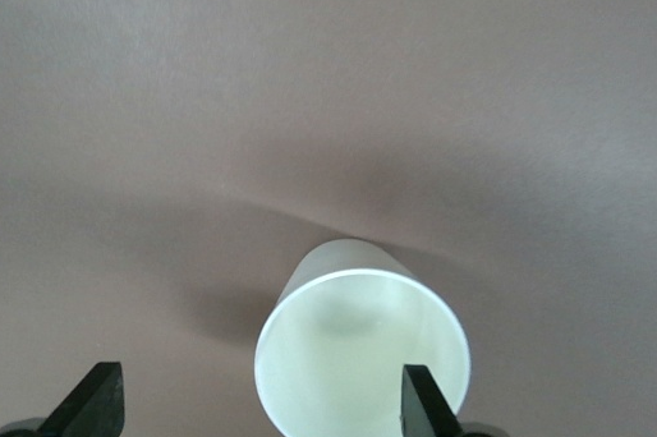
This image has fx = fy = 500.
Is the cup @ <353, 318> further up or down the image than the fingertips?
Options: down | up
up
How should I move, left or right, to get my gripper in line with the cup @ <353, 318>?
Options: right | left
right
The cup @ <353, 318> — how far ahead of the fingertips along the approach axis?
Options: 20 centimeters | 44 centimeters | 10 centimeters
10 centimeters
